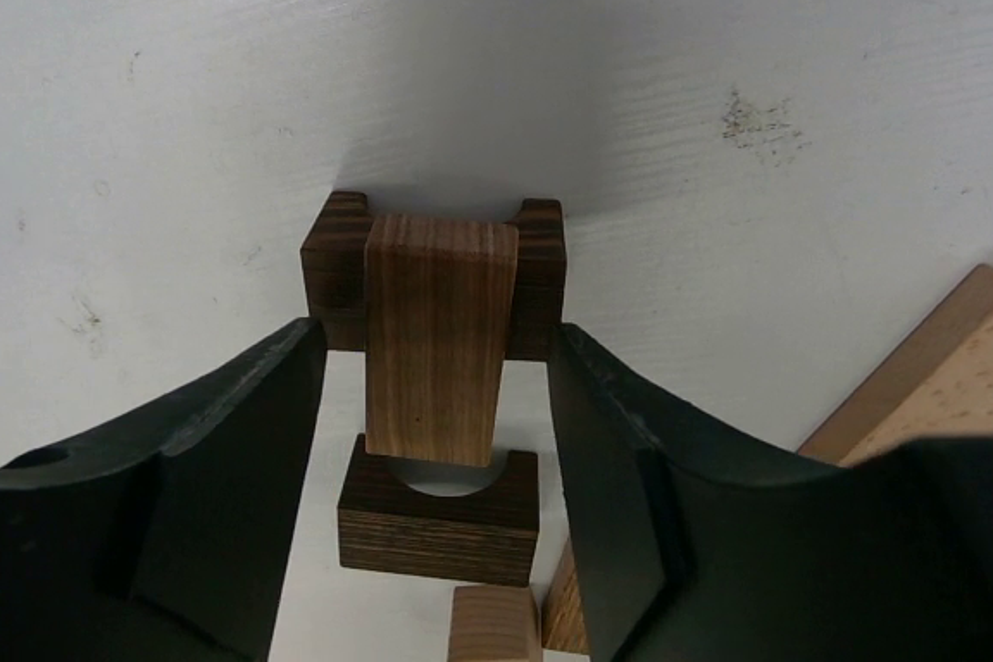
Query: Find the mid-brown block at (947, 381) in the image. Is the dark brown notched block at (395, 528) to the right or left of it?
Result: left
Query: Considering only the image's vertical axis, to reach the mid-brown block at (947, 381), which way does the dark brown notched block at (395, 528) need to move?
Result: up
